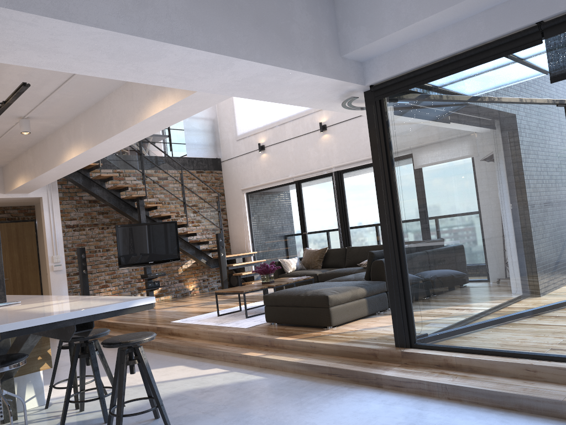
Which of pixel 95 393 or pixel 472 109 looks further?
pixel 95 393

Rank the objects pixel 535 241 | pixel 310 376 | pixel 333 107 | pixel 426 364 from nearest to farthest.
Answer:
pixel 535 241
pixel 426 364
pixel 310 376
pixel 333 107

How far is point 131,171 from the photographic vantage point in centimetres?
868

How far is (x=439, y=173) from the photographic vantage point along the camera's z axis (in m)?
3.56

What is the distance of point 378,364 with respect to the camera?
12.4 ft

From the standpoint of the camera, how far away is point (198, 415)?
134 inches

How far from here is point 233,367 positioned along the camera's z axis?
4635mm

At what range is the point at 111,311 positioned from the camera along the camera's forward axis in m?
2.69

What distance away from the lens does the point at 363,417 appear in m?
3.03

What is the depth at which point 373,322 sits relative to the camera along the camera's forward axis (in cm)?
500

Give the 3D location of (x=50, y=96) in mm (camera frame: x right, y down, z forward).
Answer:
(-2349, -1249, 4942)

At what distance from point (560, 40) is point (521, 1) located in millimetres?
330

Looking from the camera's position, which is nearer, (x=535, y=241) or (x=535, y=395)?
(x=535, y=395)

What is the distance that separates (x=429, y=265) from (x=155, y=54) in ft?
7.85

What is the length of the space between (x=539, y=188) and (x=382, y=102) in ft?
4.44

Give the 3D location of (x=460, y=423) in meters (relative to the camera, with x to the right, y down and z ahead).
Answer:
(1.01, 1.15, 2.78)

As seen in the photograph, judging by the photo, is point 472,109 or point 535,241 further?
point 472,109

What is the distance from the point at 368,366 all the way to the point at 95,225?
22.4ft

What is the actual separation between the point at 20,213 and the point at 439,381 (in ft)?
30.3

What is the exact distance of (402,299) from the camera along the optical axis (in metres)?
3.81

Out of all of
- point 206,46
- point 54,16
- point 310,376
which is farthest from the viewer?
point 310,376

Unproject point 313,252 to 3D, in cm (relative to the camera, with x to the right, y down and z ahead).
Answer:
(52, 55, 849)

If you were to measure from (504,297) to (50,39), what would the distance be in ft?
10.1
